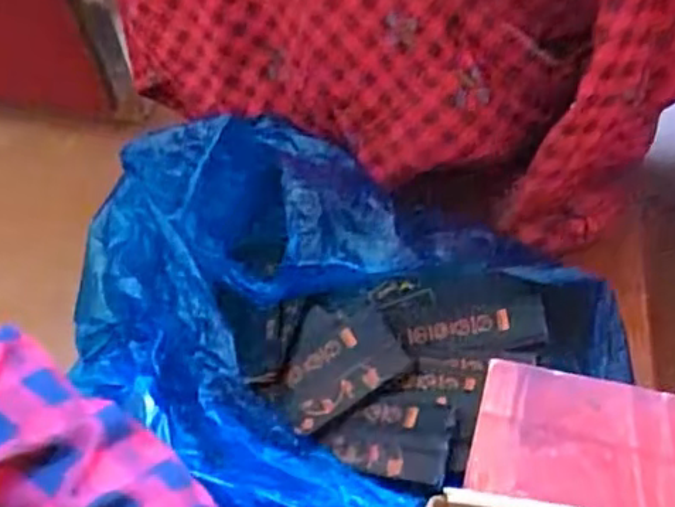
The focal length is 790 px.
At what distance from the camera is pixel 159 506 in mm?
303

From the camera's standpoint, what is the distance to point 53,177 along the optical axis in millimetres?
1489

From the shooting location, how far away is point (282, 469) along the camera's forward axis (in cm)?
49.0

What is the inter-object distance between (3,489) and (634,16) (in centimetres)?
44.7

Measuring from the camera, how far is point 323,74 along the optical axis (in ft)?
2.076

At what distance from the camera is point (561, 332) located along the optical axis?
0.567 metres

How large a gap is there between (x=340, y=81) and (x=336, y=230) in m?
0.177

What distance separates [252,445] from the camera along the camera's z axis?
500mm

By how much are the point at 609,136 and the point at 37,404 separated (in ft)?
1.407

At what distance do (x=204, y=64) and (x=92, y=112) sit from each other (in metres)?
0.771

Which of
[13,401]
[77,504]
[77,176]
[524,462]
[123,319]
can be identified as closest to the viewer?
[77,504]

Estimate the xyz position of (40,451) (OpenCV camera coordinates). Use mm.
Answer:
(-113, 75, 308)

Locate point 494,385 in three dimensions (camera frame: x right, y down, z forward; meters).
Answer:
(0.086, 0.073, 0.433)

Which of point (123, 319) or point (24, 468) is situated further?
point (123, 319)

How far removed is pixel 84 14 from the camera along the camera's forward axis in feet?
4.084

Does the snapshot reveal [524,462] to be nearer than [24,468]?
No

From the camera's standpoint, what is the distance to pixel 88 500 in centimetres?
29.8

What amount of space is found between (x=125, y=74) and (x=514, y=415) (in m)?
1.052

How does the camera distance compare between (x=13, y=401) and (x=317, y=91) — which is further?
(x=317, y=91)

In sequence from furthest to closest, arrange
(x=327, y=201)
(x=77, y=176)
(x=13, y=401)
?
(x=77, y=176)
(x=327, y=201)
(x=13, y=401)

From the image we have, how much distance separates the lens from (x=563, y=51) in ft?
1.884

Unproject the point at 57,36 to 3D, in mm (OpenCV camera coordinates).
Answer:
(-446, -346, 1286)

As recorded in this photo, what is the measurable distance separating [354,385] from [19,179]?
114.7cm
